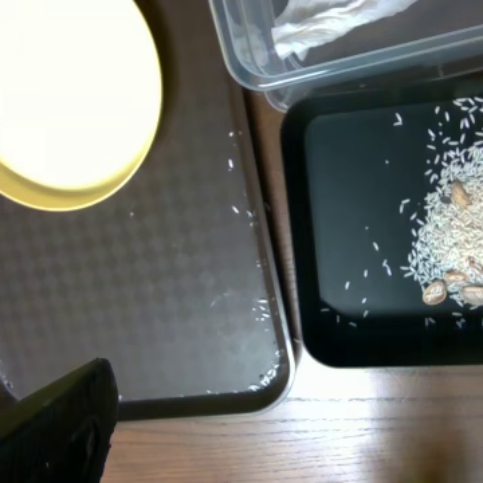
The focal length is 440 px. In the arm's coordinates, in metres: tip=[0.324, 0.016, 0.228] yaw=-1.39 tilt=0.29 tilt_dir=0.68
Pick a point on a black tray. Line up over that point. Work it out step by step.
Black tray: pixel (346, 195)
Where the gripper would land: (345, 230)
Error right in the picture ~ 0.000 m
Error up in the picture ~ 0.026 m
Picture right, in the arm's axes = (cos(yaw), sin(yaw)) = (cos(-1.39), sin(-1.39)) = (0.180, -0.984)
Picture up, in the arm's axes = (-sin(yaw), cos(yaw)) = (0.984, 0.180)
Move = error right * picture right + error up * picture up = 0.000 * (0.180, -0.984) + 0.026 * (0.984, 0.180) = (0.026, 0.005) m
Goal = tip + move = (0.324, 0.016) + (0.026, 0.005) = (0.350, 0.021) m
Distance to move = sqrt(0.026**2 + 0.005**2) = 0.026 m
Lined up before moving (within 0.02 m)? 0.026 >= 0.02, so no
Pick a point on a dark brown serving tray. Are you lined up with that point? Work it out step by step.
Dark brown serving tray: pixel (132, 281)
Where the gripper would land: (345, 230)
Error right in the picture ~ -0.176 m
Error up in the picture ~ -0.047 m
Picture right, in the arm's axes = (cos(yaw), sin(yaw)) = (cos(-1.39), sin(-1.39)) = (0.180, -0.984)
Picture up, in the arm's axes = (-sin(yaw), cos(yaw)) = (0.984, 0.180)
Move = error right * picture right + error up * picture up = -0.176 * (0.180, -0.984) + (-0.047) * (0.984, 0.180) = (-0.078, 0.165) m
Goal = tip + move = (0.324, 0.016) + (-0.078, 0.165) = (0.246, 0.181) m
Distance to move = sqrt((-0.078)**2 + 0.165**2) = 0.183 m
Lined up (within 0.02 m)? 0.183 >= 0.02, so no
